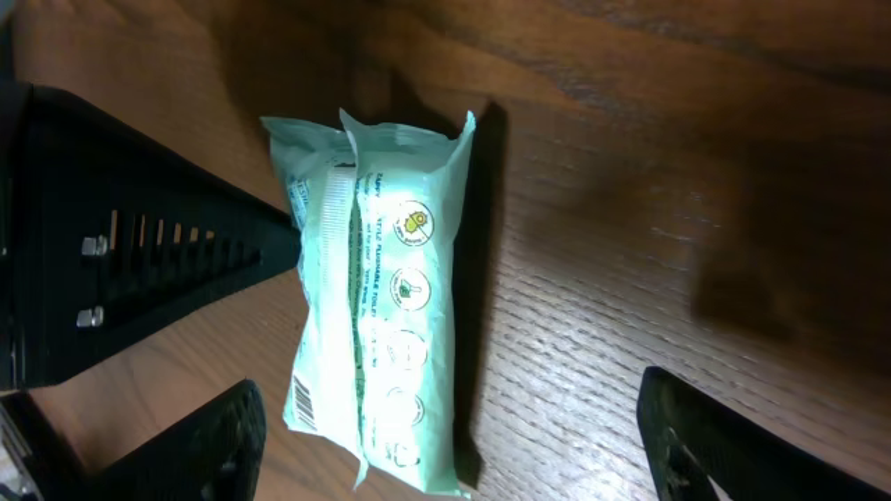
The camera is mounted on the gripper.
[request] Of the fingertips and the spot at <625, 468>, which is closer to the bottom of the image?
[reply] The spot at <625, 468> is closer to the bottom edge than the fingertips.
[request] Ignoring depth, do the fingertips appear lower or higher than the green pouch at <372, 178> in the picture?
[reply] The fingertips are lower in the picture.
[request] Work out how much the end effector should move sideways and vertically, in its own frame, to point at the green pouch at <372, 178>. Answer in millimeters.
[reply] It's 20 millimeters to the left and 36 millimeters up.
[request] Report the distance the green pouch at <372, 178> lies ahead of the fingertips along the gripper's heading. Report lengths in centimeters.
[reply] 5.1 centimeters or so.
